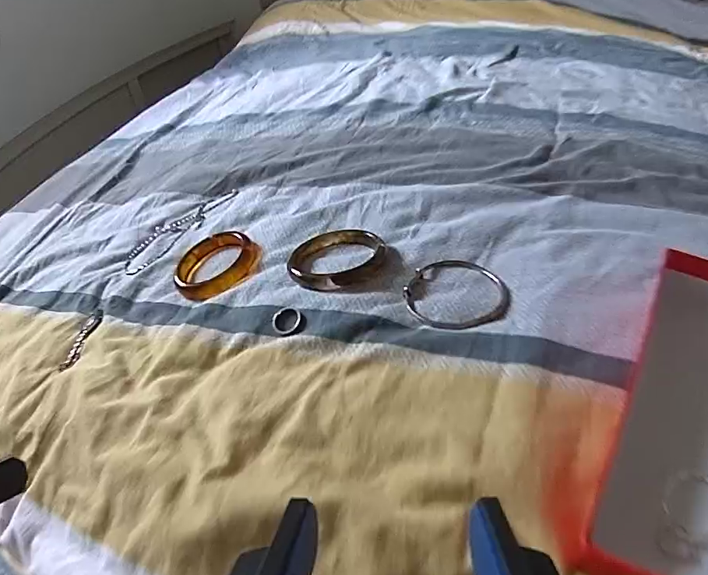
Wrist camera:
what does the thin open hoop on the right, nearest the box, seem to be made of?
silvery metal
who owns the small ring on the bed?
can't tell from the photo
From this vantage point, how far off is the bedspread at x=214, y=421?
271 millimeters
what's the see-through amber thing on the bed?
It looks like a bangle bracelet.
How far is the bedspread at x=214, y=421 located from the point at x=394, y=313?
134 millimeters
